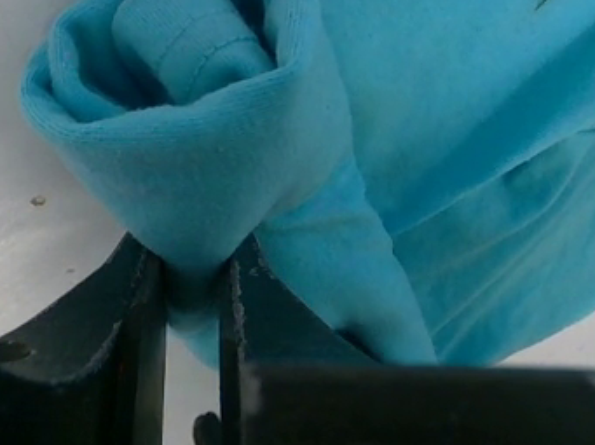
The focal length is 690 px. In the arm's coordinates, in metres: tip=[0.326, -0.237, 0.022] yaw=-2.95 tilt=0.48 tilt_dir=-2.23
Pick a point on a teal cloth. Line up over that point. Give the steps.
Teal cloth: at (471, 68)
Going straight down, the gripper lands at: (189, 206)
Error right in the image: about 0.068 m
Error up in the image: about 0.025 m
Image right, in the arm's axes = (cos(yaw), sin(yaw)) = (cos(-2.95), sin(-2.95)) = (-0.982, -0.190)
Image up, in the arm's axes = (-sin(yaw), cos(yaw)) = (0.190, -0.982)
Move = error right * image right + error up * image up = 0.068 * (-0.982, -0.190) + 0.025 * (0.190, -0.982) = (-0.062, -0.037) m
Target = tip + move = (0.326, -0.237) + (-0.062, -0.037) = (0.264, -0.274) m
Distance to move = sqrt((-0.062)^2 + (-0.037)^2) = 0.072 m
Already lined up (within 0.02 m)? 0.072 >= 0.02, so no
